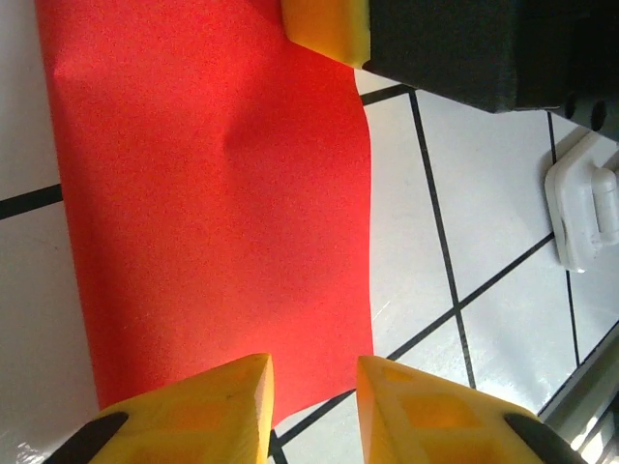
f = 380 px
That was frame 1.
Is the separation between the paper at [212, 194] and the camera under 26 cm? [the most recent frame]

yes

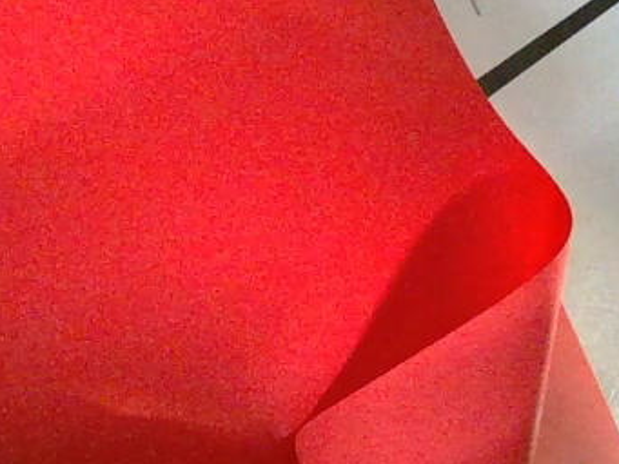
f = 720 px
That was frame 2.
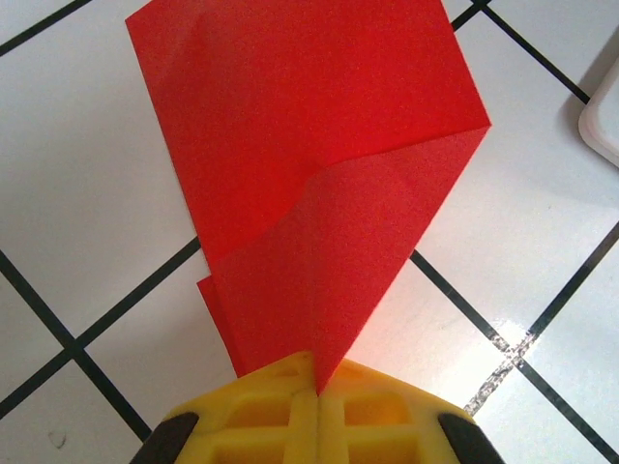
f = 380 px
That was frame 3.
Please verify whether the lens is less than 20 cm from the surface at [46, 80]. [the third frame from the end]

yes

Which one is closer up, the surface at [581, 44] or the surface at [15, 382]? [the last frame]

the surface at [15, 382]

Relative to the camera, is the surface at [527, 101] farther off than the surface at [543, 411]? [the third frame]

yes

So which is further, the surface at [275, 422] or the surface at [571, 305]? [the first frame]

the surface at [571, 305]

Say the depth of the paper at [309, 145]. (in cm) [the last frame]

about 11.7 cm

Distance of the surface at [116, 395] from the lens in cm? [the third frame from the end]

about 10.1 cm

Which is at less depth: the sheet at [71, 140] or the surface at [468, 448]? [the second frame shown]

the sheet at [71, 140]

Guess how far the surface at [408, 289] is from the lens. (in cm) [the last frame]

about 13.0 cm

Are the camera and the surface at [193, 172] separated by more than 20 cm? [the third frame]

no

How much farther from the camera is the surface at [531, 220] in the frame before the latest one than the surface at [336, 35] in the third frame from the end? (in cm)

3.4 cm

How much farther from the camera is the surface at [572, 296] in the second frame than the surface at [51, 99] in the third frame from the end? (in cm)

5.2 cm

